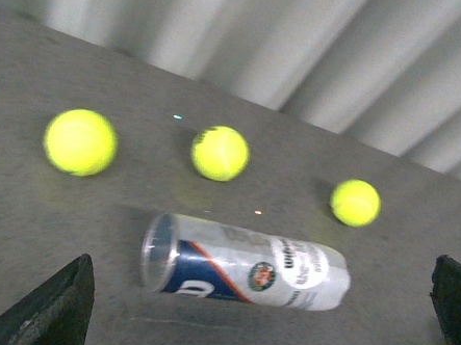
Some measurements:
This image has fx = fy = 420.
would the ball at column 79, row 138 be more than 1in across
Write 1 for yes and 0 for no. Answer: 1
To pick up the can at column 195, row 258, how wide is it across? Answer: 6.8cm
